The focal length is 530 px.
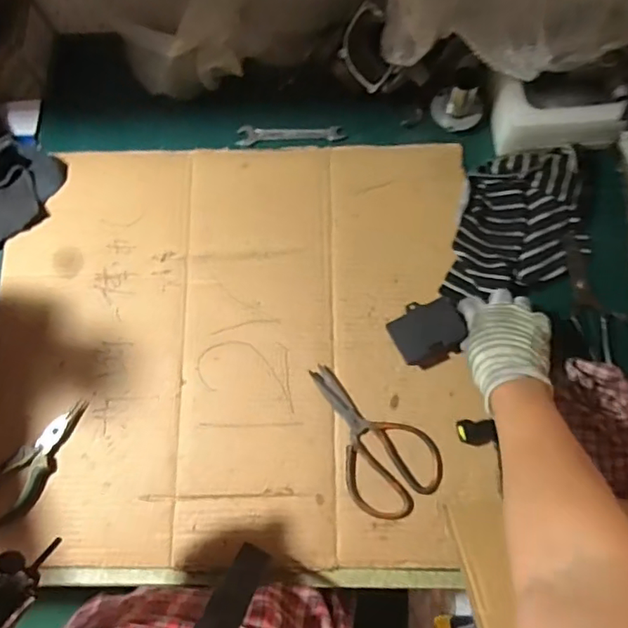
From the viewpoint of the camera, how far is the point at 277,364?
64.8 cm

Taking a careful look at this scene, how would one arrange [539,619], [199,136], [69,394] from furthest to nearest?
[199,136], [69,394], [539,619]

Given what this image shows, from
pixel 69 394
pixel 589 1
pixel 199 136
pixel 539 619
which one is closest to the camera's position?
pixel 539 619

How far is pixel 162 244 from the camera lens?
2.292ft

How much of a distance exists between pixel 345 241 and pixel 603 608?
0.496 metres

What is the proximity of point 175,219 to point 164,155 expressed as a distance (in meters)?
0.091

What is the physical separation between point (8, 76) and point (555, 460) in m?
0.808

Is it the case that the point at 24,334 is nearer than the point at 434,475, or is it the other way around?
the point at 434,475

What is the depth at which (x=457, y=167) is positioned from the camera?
0.694 m

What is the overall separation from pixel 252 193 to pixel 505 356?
0.380 m

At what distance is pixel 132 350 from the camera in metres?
0.666

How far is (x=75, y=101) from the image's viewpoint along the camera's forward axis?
778mm

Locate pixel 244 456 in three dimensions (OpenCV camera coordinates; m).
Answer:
(-0.081, 0.167, 0.624)

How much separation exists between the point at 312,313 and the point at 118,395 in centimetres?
25.8

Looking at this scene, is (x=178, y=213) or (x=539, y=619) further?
(x=178, y=213)

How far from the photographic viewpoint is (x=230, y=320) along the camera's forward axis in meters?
0.662

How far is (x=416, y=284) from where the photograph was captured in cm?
66.6

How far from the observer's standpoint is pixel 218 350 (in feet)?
2.160

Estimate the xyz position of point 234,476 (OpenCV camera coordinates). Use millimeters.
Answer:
(-92, 187, 615)

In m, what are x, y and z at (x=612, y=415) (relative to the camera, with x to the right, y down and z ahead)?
(0.323, 0.110, 0.577)

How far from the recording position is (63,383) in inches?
26.13

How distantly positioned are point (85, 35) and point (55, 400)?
0.510m

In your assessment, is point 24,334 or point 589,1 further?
point 24,334
